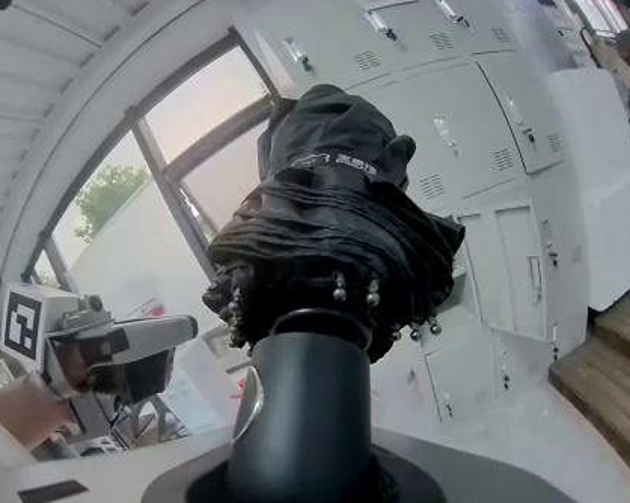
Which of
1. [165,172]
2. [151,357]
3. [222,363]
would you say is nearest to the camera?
[151,357]

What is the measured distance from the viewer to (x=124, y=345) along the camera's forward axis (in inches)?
6.10

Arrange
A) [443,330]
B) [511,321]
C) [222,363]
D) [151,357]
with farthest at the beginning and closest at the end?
[222,363]
[443,330]
[511,321]
[151,357]

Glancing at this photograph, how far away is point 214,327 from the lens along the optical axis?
64.75 inches

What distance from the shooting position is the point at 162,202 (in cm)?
153.1

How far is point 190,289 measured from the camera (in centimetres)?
160.3

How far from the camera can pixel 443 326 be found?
859 mm

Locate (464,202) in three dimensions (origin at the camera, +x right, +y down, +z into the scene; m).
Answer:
(0.497, -0.181, 0.701)

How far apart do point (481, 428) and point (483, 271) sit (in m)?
0.73

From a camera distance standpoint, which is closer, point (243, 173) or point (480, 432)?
point (480, 432)

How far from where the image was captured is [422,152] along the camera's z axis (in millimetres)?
693

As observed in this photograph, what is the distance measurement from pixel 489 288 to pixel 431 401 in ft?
1.81

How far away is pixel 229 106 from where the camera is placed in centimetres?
144.6

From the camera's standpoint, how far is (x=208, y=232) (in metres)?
1.62

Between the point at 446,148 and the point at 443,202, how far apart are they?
18.0cm

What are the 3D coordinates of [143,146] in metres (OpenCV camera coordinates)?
(-1.213, -0.819, 1.405)

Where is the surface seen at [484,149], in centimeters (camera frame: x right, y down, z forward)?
(56.9, -37.1, 67.5)

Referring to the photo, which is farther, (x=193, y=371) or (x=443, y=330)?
(x=193, y=371)

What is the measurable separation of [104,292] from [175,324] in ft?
7.85

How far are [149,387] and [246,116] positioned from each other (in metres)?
1.60

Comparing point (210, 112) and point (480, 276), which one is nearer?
point (480, 276)

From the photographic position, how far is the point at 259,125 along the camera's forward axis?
4.966 ft

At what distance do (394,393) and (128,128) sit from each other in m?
2.60
